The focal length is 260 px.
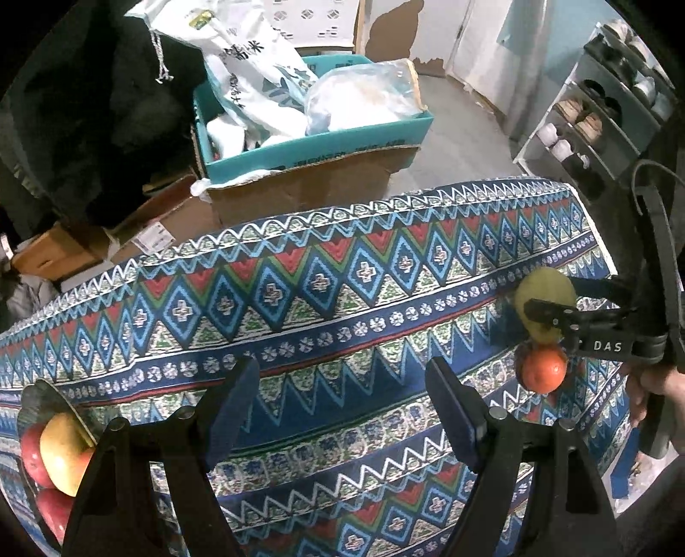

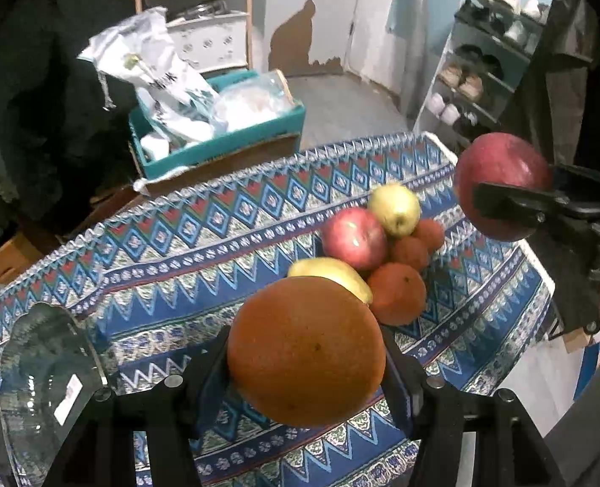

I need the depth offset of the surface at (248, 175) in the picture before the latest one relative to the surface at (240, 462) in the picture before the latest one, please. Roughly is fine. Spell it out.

Six inches

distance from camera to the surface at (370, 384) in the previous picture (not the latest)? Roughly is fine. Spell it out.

Seven inches

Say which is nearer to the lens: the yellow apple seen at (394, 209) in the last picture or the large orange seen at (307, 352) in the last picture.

The large orange

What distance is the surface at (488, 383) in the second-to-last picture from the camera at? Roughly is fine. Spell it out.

Eight inches

